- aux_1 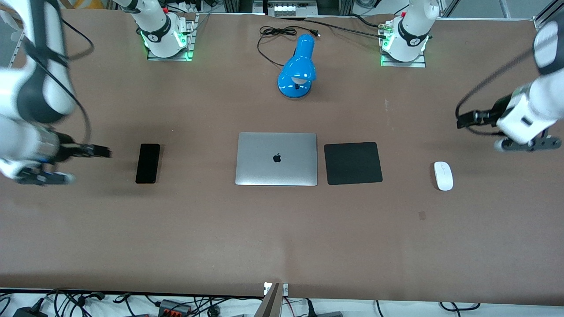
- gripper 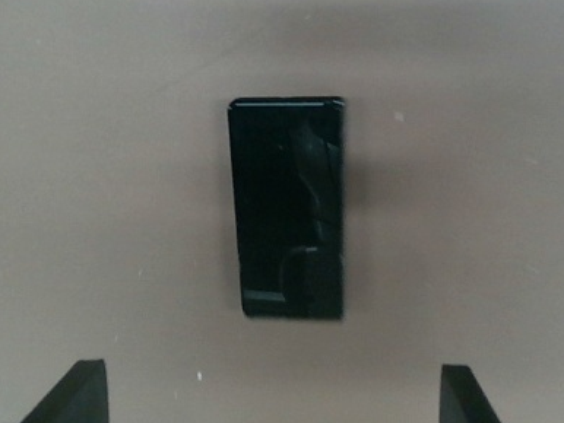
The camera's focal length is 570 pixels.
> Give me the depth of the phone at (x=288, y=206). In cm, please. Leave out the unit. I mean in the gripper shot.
36.5
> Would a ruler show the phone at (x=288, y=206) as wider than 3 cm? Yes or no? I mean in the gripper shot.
yes
